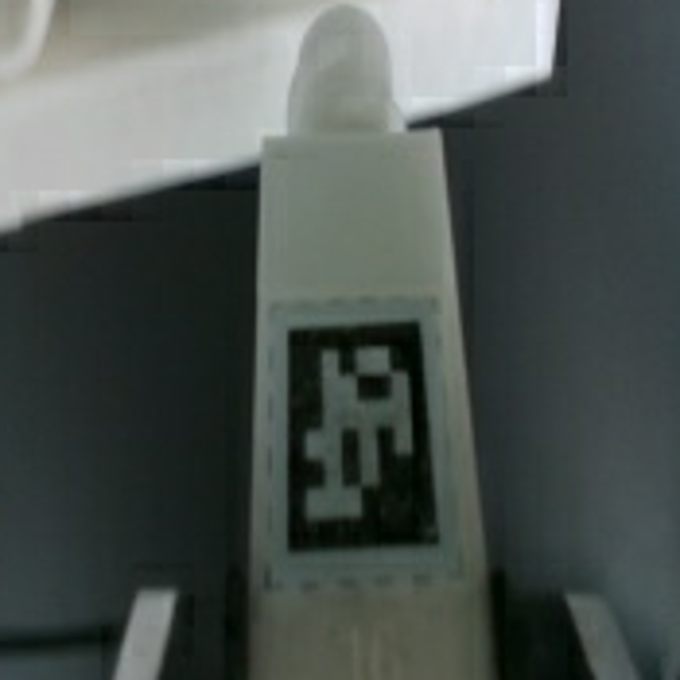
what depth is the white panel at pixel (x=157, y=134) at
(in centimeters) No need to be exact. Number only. 19
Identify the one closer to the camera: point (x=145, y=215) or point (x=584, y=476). point (x=145, y=215)
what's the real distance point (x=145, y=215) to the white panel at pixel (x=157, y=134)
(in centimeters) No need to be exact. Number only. 5
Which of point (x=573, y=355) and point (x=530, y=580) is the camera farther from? point (x=530, y=580)
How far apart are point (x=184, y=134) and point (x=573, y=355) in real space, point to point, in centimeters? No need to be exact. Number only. 20
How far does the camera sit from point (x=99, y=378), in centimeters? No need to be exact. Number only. 27
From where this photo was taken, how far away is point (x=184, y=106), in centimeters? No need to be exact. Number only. 19
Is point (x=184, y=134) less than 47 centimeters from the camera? yes
